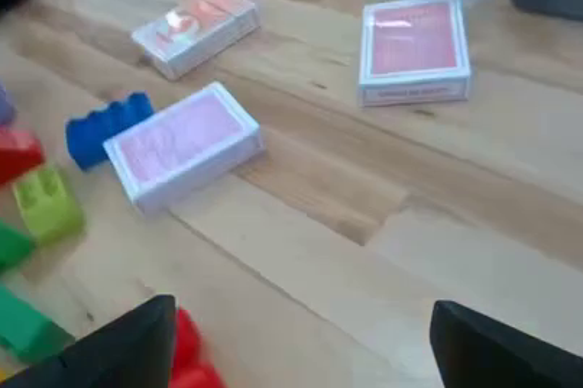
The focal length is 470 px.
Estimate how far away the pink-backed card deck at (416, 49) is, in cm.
28.8
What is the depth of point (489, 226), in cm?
23.5
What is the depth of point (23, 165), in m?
0.350
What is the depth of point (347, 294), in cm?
23.2
